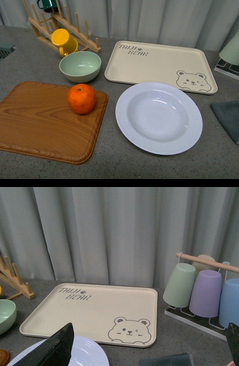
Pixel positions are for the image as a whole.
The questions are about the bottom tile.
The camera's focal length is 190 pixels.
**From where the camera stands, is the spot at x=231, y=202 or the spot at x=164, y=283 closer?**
spot at x=231, y=202

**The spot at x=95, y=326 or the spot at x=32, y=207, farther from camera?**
spot at x=32, y=207

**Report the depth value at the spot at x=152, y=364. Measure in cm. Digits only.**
40.0

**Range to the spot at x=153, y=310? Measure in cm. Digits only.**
58.9

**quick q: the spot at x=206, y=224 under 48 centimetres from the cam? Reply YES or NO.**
NO

